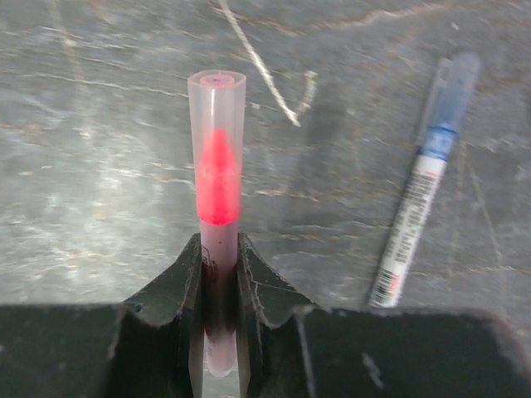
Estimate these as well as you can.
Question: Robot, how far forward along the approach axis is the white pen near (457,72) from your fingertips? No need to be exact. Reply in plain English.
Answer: 56 mm ahead.

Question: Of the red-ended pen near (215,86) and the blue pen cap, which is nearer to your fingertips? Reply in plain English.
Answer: Looks like the red-ended pen.

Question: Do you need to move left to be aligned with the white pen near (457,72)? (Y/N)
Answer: N

